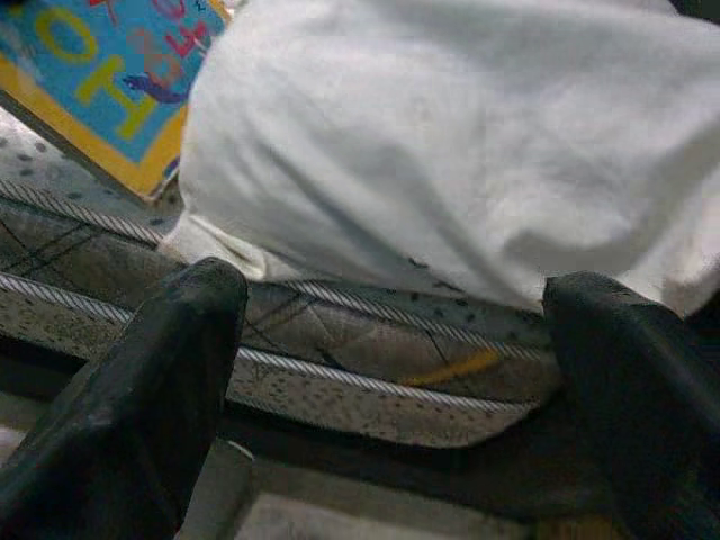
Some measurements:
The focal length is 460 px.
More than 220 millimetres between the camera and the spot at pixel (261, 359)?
yes
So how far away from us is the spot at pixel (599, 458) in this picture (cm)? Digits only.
8.1
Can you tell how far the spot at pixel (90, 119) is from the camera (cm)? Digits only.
27.0
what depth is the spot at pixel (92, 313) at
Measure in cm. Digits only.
32.4
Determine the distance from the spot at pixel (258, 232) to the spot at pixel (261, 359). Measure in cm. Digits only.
10.3
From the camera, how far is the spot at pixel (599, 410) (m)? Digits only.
0.081
